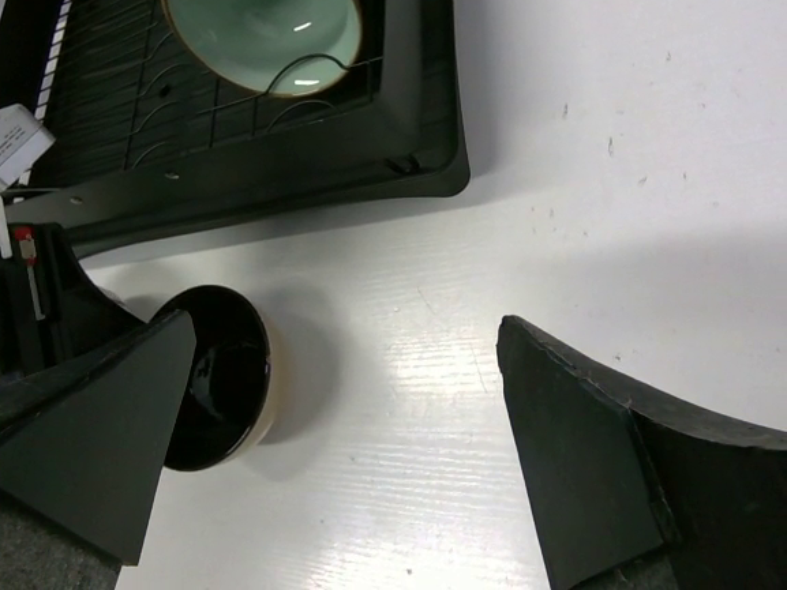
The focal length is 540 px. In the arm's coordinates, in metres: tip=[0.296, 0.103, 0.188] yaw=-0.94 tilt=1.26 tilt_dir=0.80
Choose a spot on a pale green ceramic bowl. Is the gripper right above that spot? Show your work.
Pale green ceramic bowl: pixel (251, 3)
Going straight down, the gripper lands at: (507, 389)
Offset right in the image ≈ -0.111 m
Offset up in the image ≈ 0.231 m
Image right, in the arm's axes = (cos(yaw), sin(yaw)) = (cos(-0.94), sin(-0.94)) = (0.590, -0.808)
Image up, in the arm's axes = (-sin(yaw), cos(yaw)) = (0.808, 0.590)
Move = offset right × image right + offset up × image up = -0.111 × (0.590, -0.808) + 0.231 × (0.808, 0.590) = (0.121, 0.226) m
Goal = tip + move = (0.296, 0.103) + (0.121, 0.226) = (0.417, 0.329) m
Length of the move = √(0.121² + 0.226²) = 0.256 m
Lined up (within 0.02 m)? 0.256 ≥ 0.02, so no
